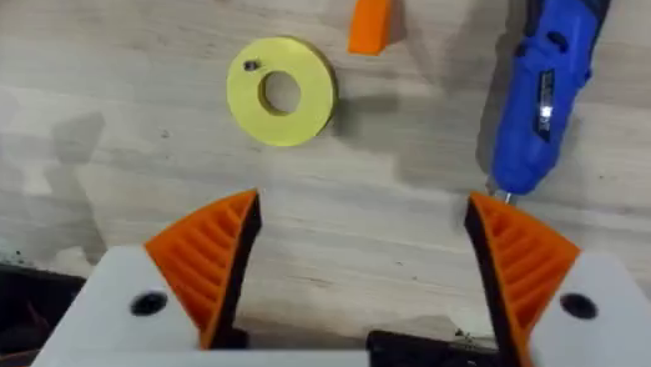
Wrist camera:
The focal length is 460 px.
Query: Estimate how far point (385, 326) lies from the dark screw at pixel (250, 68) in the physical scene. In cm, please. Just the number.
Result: 28
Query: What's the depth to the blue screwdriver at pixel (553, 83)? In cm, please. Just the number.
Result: 31
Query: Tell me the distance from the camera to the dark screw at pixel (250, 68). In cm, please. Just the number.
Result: 36
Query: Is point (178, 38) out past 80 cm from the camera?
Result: No.
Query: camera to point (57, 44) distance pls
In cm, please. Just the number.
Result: 41
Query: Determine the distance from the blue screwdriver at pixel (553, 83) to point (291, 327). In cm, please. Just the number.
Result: 34
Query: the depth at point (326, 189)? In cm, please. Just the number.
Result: 41
